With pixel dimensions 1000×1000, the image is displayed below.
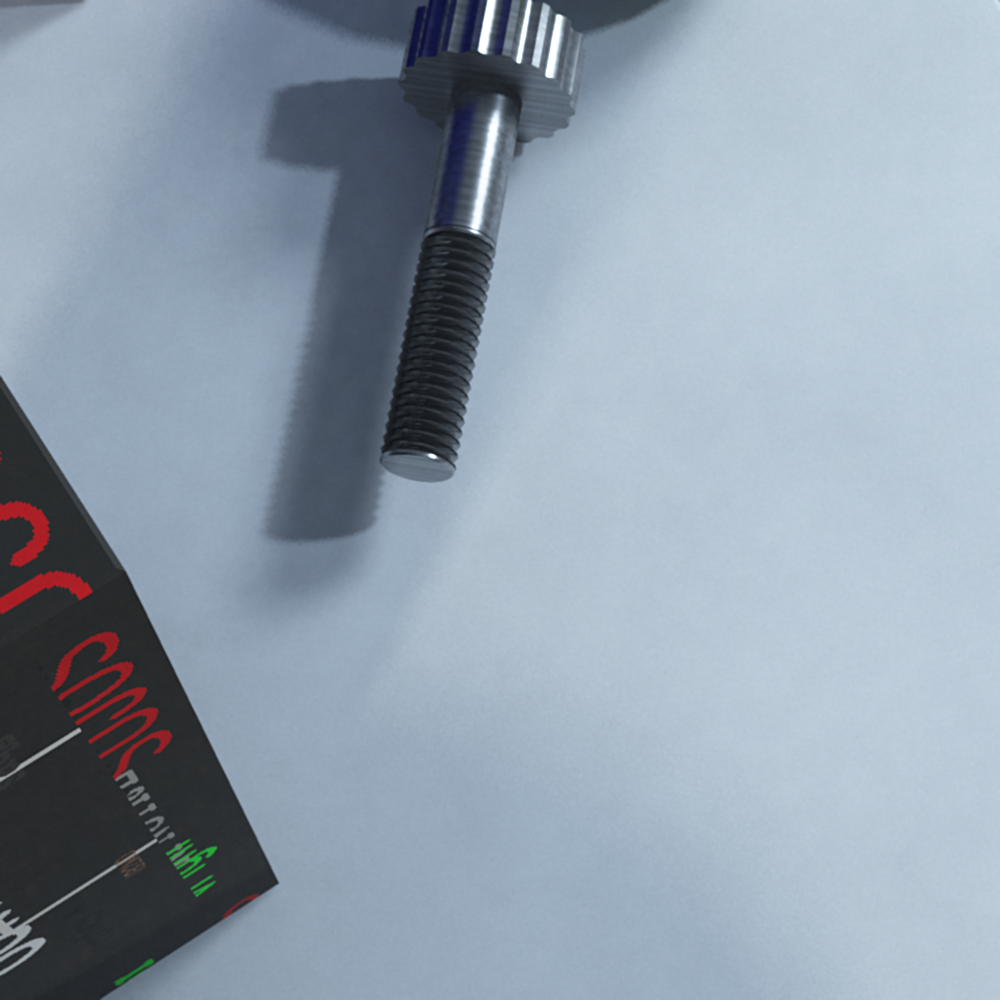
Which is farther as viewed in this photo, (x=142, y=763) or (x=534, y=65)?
(x=534, y=65)

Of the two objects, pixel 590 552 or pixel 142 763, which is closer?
pixel 142 763

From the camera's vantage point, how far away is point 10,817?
1.059 ft

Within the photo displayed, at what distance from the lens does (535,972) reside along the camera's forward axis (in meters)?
0.45

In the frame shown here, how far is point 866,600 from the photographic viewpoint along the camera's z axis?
1.569ft

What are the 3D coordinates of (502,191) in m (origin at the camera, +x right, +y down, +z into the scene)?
(0.001, -0.065, 0.486)

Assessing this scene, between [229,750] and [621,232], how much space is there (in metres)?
0.14

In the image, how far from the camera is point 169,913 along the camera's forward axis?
16.72 inches

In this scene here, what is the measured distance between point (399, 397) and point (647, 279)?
68 millimetres

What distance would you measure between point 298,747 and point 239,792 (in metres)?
0.01

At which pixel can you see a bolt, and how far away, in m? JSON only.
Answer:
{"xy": [482, 112], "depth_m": 0.486}

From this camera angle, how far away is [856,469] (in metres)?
0.49

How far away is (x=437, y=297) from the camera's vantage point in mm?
474

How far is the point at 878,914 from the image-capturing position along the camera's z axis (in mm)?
456

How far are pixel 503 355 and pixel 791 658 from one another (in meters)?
0.09

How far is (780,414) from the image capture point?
492 millimetres

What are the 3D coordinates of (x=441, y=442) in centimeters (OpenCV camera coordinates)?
(-1.2, -1.2, 46.5)
